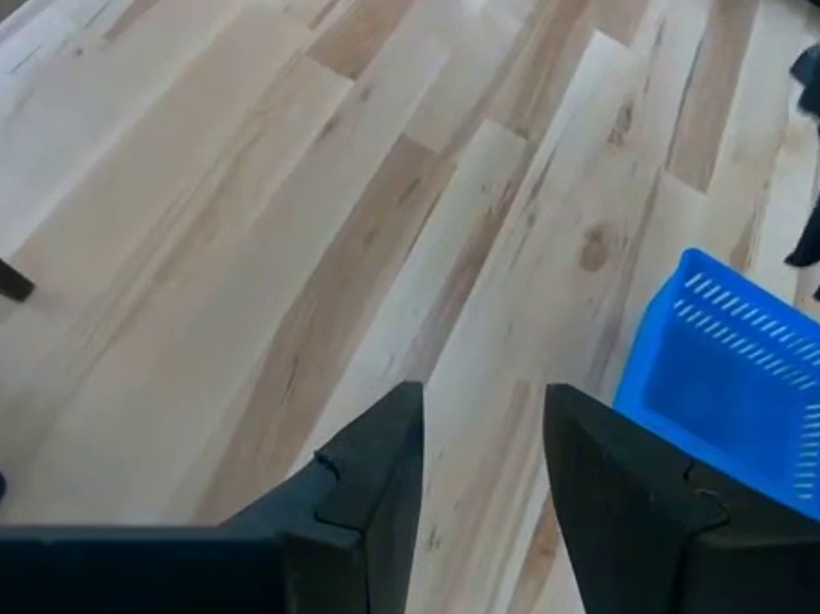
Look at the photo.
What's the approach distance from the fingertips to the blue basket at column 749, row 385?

26.4 centimeters

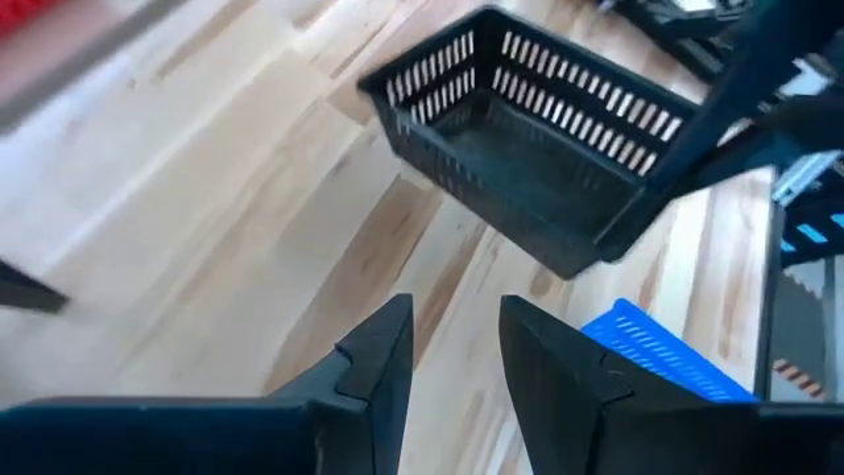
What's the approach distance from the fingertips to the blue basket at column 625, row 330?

20.2 centimeters

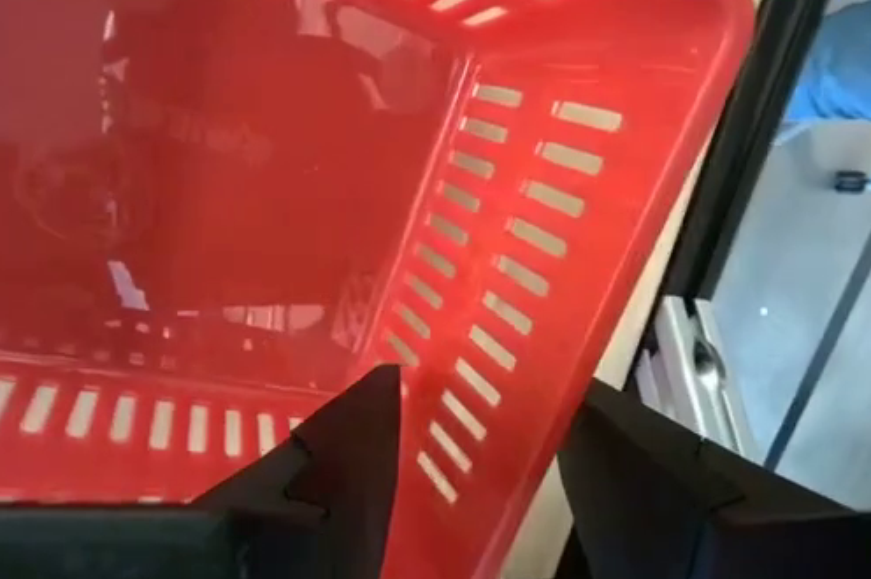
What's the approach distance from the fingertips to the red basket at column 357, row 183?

4.7 centimeters

